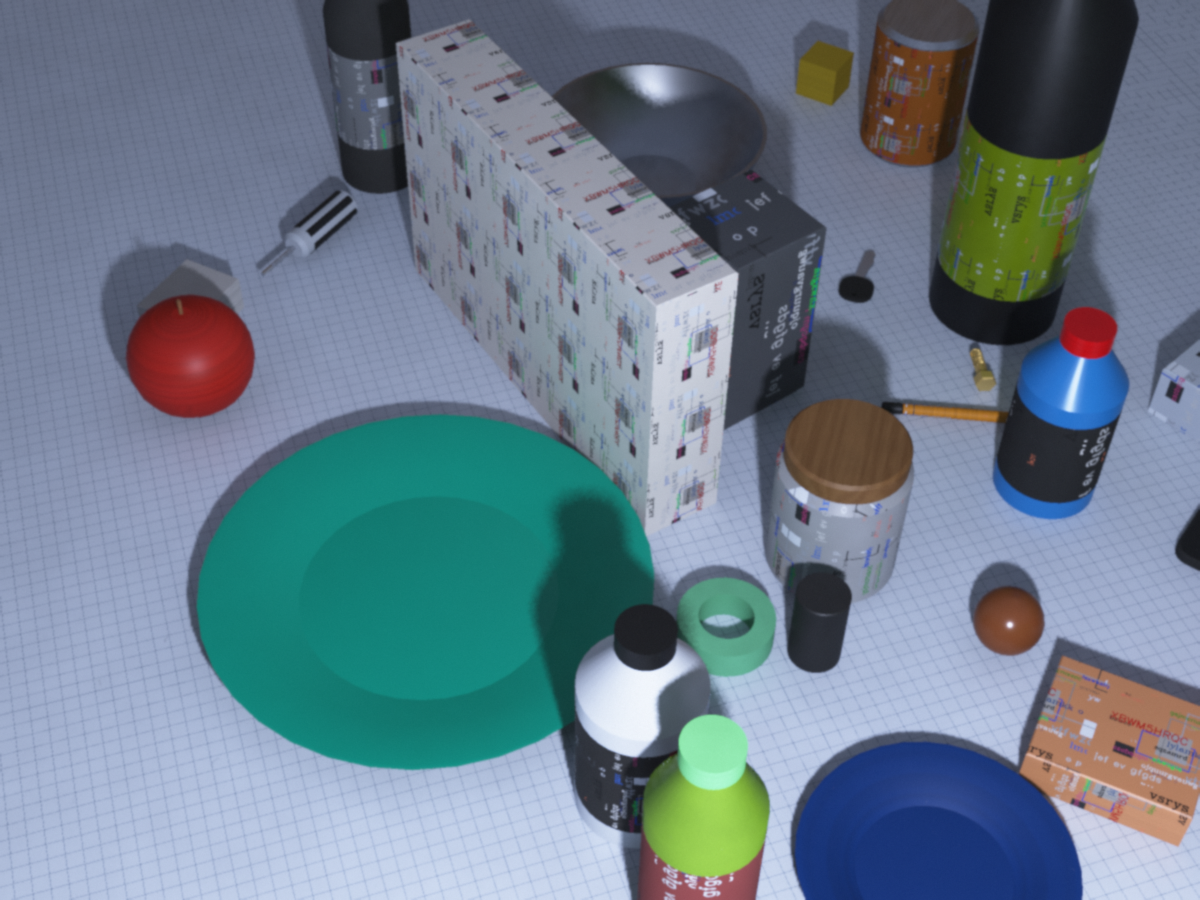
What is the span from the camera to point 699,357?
92.2 centimetres

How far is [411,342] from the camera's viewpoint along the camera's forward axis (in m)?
1.12

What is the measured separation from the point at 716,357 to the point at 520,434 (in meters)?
0.16

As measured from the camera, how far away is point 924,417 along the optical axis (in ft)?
3.55

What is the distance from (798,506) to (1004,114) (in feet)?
0.93

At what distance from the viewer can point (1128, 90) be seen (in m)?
1.34

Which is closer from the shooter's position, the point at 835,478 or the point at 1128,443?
the point at 835,478

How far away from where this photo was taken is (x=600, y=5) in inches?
55.87

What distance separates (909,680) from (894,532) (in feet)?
0.28

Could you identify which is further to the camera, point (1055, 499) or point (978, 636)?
point (1055, 499)

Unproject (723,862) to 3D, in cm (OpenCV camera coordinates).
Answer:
(5.5, 18.4, 74.0)

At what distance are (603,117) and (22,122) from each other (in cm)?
45.2

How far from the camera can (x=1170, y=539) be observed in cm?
101.3

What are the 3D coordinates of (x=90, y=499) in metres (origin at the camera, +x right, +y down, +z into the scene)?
(-0.313, 0.030, 1.023)

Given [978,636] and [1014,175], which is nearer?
[978,636]

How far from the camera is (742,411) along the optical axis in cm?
107.0

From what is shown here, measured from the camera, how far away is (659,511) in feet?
3.27
